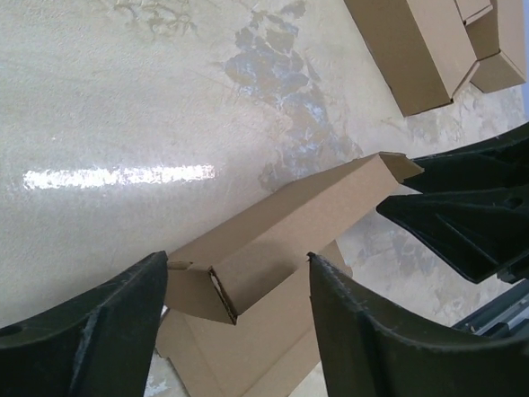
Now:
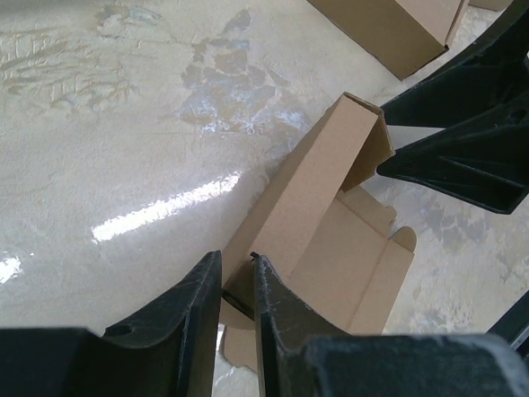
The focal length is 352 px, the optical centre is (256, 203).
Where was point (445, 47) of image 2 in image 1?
[451, 100]
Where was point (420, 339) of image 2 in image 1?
on the gripper
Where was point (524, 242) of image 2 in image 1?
[456, 286]
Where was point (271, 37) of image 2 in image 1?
[317, 34]
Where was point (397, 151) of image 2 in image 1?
moved
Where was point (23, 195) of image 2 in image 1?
[64, 80]
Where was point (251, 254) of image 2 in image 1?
moved
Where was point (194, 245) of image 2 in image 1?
[205, 189]
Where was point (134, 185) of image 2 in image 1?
[168, 113]
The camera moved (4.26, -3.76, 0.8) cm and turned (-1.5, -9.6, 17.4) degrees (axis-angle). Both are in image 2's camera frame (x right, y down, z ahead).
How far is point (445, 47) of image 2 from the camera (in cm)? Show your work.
Same point in image 1: (451, 100)
Lens distortion: small
With the camera's turn undone = (451, 100) rotated by (1.5, 9.6, -17.4) degrees = (490, 8)
Disparity in x = 490 - 445 = 45 px
Pixels from centre = 490 - 256 = 234 px
Depth = (focal length * move right - pixels from centre * move ahead) / disparity = (352 * 4.26 - 234 * 0.8) / 45 = (1499.52 - 187.2) / 45 = 1312.32 / 45 = 29.2 cm
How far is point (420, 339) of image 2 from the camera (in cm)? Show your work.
Same point in image 1: it moves with the camera, so can't triangulate
Estimated depth: about 3.4 cm
